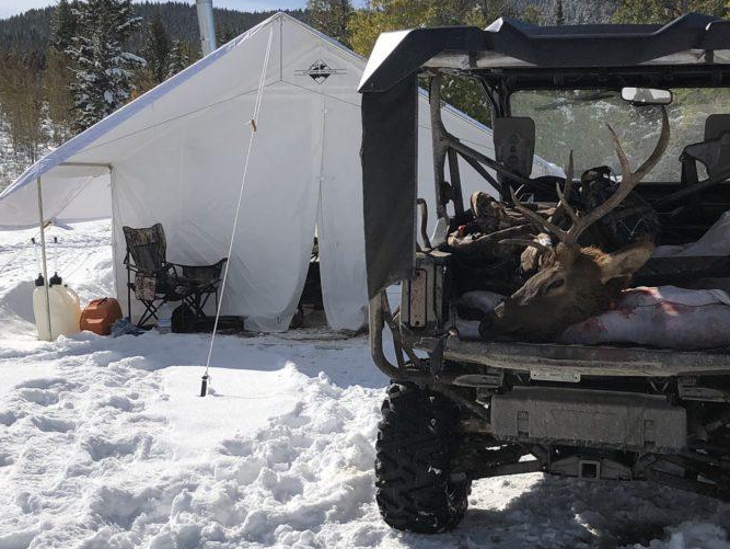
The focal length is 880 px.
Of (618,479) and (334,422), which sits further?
(334,422)

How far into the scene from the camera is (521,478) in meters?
4.95

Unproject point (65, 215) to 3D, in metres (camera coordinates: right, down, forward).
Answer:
(-4.47, -0.88, 13.21)

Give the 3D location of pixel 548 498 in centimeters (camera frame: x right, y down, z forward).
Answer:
(97, 118, 459)

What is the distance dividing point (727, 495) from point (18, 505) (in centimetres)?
326

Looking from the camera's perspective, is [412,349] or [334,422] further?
[334,422]

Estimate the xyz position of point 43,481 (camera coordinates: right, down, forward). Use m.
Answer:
(-1.68, 1.08, 4.58)

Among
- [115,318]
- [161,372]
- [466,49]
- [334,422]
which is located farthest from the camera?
[115,318]

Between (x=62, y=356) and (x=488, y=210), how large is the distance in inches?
201

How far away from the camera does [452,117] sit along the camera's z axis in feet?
29.0

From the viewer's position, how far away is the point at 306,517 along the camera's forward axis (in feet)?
14.0

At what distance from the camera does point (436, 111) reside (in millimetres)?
4659

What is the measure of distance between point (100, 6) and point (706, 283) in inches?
1811

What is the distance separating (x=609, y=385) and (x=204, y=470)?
2275 millimetres

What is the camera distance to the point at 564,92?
5.39m

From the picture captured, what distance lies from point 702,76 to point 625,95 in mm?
471

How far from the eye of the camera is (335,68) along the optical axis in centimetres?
1024

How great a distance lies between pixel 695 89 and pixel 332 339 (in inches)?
226

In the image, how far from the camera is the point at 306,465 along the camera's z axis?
4965 mm

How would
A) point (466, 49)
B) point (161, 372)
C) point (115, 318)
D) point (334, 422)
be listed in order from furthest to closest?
1. point (115, 318)
2. point (161, 372)
3. point (334, 422)
4. point (466, 49)

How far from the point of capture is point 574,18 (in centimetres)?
7670

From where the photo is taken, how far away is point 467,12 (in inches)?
1742
